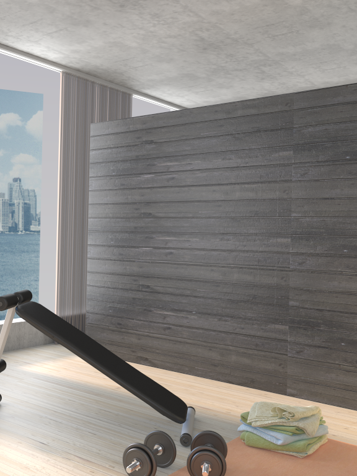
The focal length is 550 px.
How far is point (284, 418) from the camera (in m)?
2.948
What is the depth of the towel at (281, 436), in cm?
301.3
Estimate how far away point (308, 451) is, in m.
2.978
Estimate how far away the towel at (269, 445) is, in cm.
299.0
